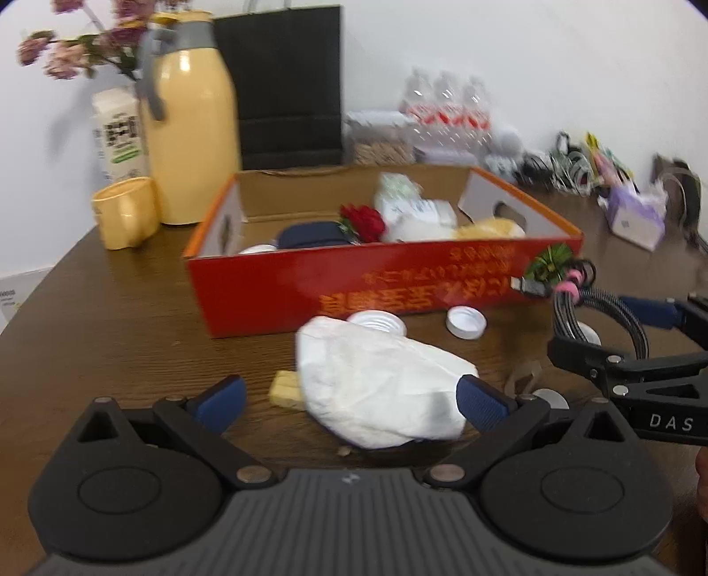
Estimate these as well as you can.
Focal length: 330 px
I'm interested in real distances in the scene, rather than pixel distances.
Please compute the straight-line distance between the point at (x=232, y=200) and the point at (x=414, y=350). No need to be exact.
about 265 millimetres
What's the depth to the point at (x=330, y=317)? No need to be exact.
about 244 millimetres
Give the depth of the point at (x=217, y=218) relative to the camera. No need to be exact.
about 277 millimetres
Depth to the point at (x=414, y=350), please. No need to be exact.
about 201 millimetres
